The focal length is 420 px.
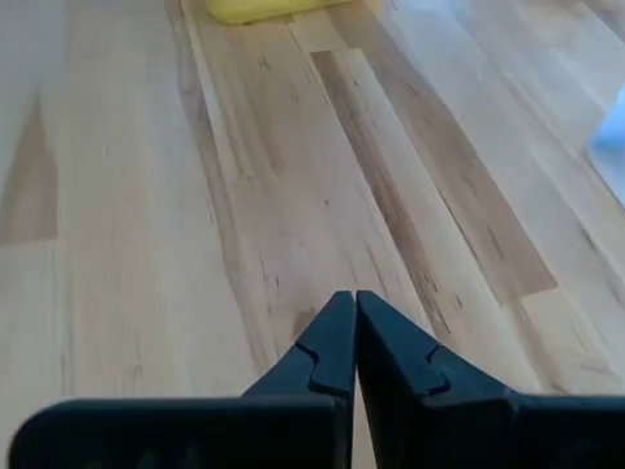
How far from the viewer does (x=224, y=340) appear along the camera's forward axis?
20.9 centimetres

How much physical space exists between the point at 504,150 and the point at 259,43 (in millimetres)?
205

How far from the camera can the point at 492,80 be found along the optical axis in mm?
343

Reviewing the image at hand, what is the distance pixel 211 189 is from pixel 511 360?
0.194 m

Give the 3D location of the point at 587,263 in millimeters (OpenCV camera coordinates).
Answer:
(172, 18, 258)

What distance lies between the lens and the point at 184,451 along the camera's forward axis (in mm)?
36

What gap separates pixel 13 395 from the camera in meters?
0.186

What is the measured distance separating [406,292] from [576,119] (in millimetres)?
222

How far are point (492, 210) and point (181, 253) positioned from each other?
195 millimetres

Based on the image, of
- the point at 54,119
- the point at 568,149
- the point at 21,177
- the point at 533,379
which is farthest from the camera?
the point at 568,149

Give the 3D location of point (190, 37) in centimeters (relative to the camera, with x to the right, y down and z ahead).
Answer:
(-9.5, -15.4, 32.7)

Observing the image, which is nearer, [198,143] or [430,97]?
[198,143]

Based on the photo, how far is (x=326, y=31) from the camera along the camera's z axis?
350mm

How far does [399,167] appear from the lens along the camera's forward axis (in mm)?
281

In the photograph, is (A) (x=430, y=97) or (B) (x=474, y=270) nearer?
(B) (x=474, y=270)

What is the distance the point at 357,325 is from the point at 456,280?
6.84 inches

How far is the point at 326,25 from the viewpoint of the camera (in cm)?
35.5

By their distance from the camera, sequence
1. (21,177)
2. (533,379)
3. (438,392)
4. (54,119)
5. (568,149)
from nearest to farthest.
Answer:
(438,392) < (533,379) < (21,177) < (54,119) < (568,149)

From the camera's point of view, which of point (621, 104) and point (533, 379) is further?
point (621, 104)

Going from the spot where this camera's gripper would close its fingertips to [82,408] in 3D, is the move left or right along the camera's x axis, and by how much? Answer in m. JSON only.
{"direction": "left", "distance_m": 0.031}

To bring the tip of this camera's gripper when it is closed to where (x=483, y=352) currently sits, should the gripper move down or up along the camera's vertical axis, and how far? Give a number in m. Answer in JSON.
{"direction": "down", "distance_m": 0.044}

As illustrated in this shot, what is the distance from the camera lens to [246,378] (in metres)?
0.201

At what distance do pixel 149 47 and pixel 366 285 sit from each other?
242 millimetres

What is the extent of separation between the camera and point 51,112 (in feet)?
0.894

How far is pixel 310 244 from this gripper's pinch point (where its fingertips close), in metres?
0.136

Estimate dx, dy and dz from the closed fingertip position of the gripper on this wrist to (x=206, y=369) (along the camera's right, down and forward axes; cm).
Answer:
(-6.3, 4.6, 9.2)

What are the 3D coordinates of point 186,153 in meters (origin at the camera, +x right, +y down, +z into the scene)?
(-0.080, -0.052, 0.268)
